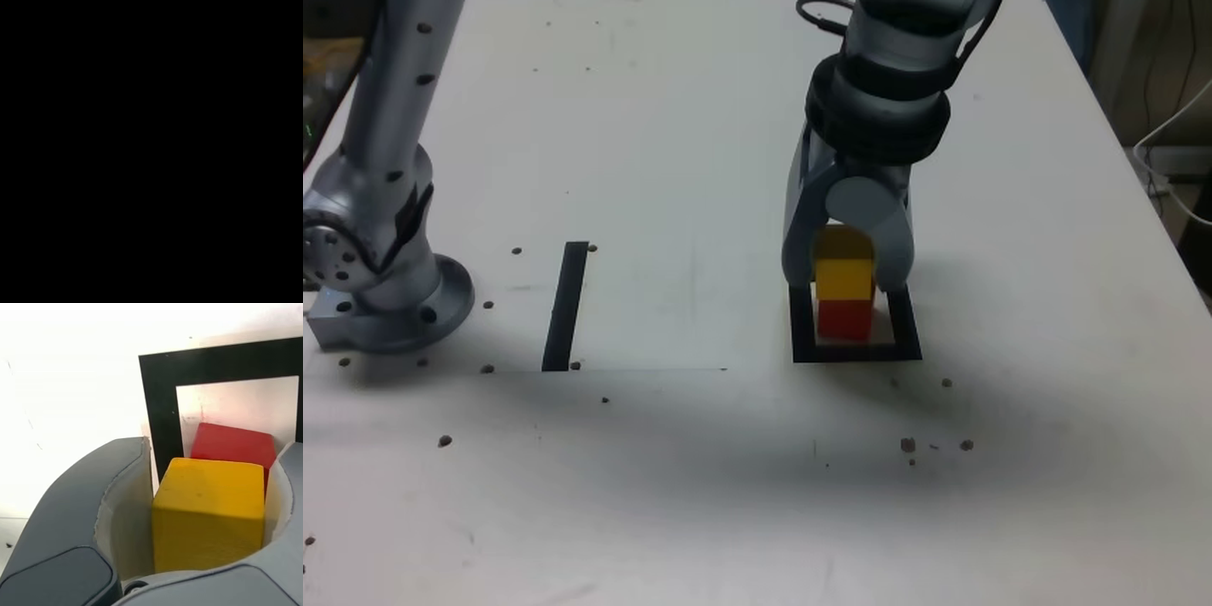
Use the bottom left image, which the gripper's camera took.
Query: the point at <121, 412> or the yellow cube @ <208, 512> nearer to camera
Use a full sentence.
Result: Checking the point at <121, 412> against the yellow cube @ <208, 512>, the one with less depth is the yellow cube @ <208, 512>.
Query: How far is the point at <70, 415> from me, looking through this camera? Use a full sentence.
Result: Seen from the camera, the point at <70, 415> lies at a depth of 20.3cm.
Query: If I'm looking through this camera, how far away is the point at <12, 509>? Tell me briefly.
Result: The point at <12, 509> is at a depth of 25.2cm.
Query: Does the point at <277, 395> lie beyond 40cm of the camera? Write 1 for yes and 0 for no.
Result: 0
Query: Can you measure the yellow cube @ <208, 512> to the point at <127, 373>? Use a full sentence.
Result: The real-world distance between the yellow cube @ <208, 512> and the point at <127, 373> is approximately 9.9cm.
